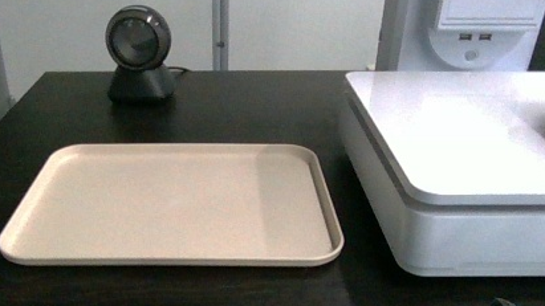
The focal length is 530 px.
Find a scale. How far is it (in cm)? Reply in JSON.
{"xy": [451, 205], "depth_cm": 38.9}
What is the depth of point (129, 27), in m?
0.732
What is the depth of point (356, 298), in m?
0.414
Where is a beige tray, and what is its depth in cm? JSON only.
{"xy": [215, 205], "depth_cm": 53.2}
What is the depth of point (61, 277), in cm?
44.1
